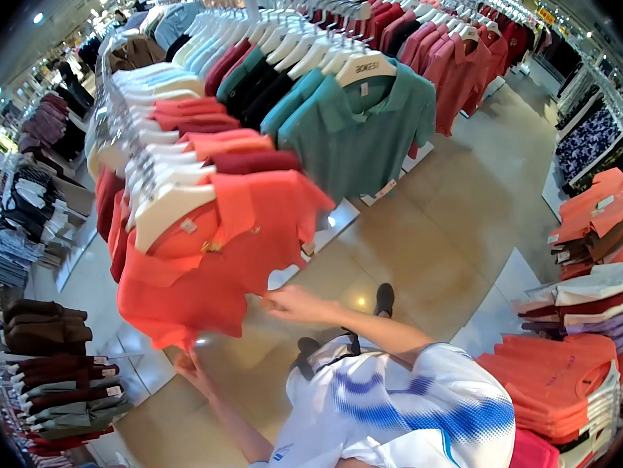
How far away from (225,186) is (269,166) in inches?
3.44

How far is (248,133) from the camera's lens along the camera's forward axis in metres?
0.393

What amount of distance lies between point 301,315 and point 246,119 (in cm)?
39.8

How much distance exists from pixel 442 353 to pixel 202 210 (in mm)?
427

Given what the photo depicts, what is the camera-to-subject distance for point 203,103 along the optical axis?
0.432 m

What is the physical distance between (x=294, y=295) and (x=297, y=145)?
0.943 ft

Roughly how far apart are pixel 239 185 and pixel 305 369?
469 millimetres

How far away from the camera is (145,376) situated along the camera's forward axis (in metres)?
1.322

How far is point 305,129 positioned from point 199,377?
54.7 cm

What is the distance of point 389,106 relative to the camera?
1.470 ft

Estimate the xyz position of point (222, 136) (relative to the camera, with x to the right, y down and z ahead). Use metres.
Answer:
(-0.155, -0.169, 0.371)

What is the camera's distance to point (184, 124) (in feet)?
1.271

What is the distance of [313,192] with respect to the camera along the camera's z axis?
440 millimetres

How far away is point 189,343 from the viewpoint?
0.429m

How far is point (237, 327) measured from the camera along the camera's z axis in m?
0.739

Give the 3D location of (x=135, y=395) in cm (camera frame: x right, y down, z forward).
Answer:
(-152.7, 138.4, 128.2)

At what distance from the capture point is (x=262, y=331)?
4.360 ft

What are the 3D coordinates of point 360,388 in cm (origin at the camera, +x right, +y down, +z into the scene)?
(7.8, 24.5, 31.7)
